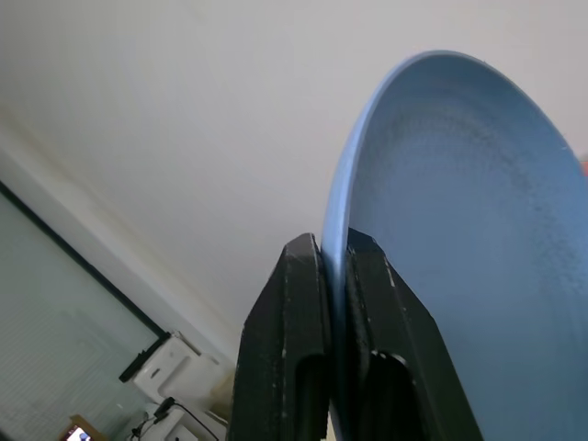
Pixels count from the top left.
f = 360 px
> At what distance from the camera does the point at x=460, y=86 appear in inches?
I'd say 6.3 inches.
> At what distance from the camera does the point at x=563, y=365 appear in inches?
I'd say 6.4 inches.
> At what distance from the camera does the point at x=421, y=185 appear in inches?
I'd say 5.6 inches.
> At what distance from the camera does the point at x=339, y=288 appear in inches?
I'd say 2.9 inches.
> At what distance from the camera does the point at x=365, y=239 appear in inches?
I'd say 3.2 inches.
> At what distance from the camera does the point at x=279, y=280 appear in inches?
I'd say 2.8 inches.
